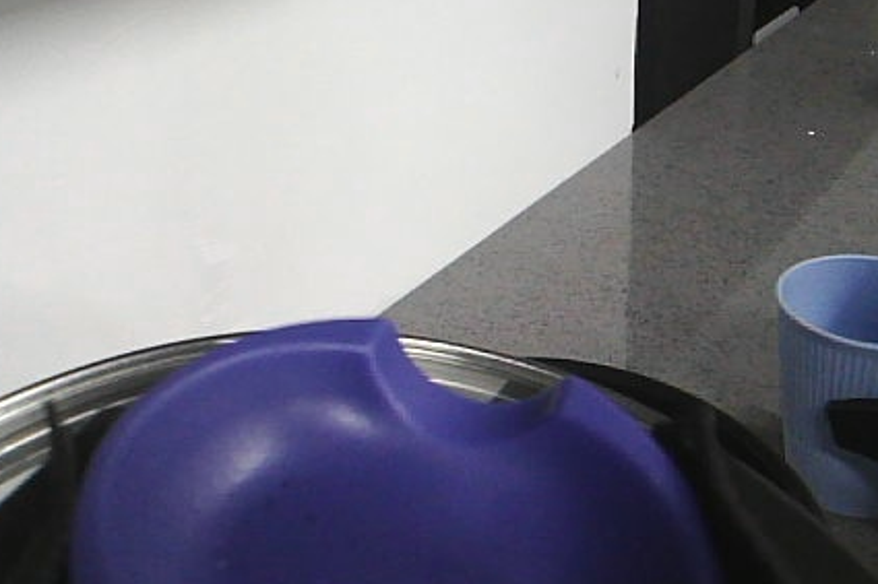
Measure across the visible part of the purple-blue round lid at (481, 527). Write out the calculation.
Real span ≈ 5.2 cm
Edge pixels: (75, 527), (703, 527)
Span in the image = 703 - 75 = 628 px
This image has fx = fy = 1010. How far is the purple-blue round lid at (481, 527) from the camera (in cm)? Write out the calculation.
Distance = focal length · real span / span in the image = 1010 · 5.2 / 628 = 8.4 cm
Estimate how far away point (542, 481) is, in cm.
9.3
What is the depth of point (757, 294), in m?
0.668
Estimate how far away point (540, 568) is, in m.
0.088
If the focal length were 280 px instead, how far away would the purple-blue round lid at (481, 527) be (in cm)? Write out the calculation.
Distance = focal length · real span / span in the image = 280 · 5.2 / 628 = 2.3 cm
